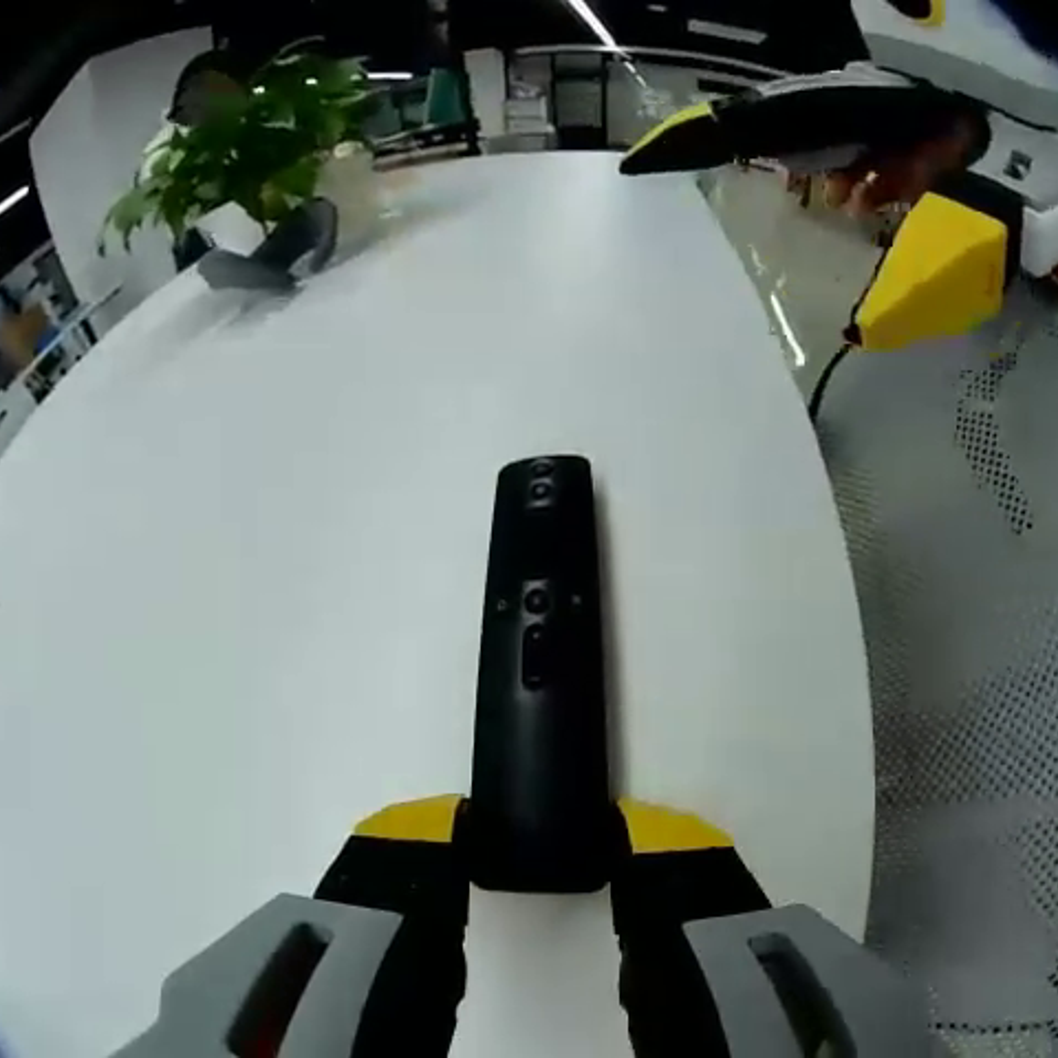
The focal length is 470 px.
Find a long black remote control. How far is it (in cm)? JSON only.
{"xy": [538, 814], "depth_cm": 10.5}
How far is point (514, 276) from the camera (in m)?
0.327
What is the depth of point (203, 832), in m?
0.117
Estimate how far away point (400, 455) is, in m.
0.212
